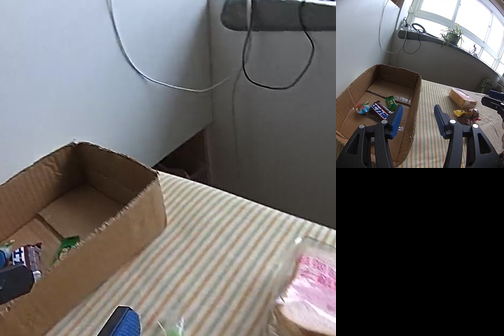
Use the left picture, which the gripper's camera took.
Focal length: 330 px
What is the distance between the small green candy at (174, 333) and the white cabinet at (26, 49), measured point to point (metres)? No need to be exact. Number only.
0.40
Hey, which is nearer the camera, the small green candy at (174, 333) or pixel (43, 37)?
small green candy at (174, 333)
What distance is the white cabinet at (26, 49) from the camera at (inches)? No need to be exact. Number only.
16
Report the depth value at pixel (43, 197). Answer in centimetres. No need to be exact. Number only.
40
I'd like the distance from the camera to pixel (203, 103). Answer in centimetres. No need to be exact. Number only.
79
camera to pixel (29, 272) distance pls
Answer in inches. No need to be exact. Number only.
7
